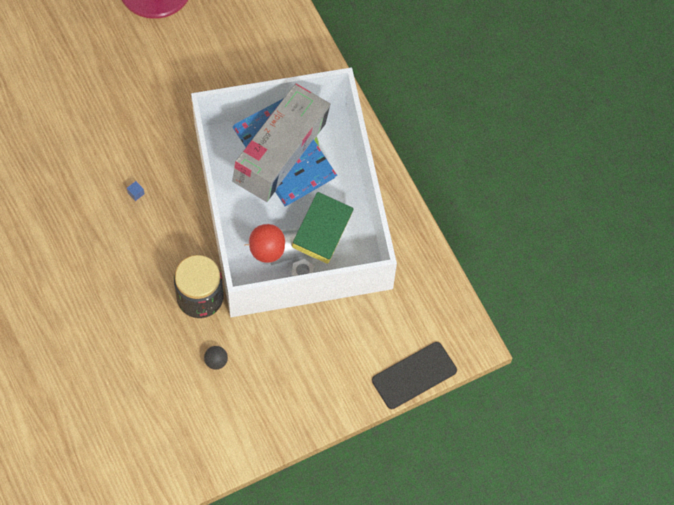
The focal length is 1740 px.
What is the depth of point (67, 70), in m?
3.33
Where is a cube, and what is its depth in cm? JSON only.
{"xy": [135, 191], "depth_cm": 320.9}
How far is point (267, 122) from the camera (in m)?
3.11
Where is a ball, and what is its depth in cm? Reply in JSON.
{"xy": [215, 358], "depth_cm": 306.4}
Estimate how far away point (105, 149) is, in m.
3.27
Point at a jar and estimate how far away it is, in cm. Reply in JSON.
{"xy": [199, 287], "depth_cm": 304.6}
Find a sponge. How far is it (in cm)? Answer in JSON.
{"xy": [322, 227], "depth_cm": 312.6}
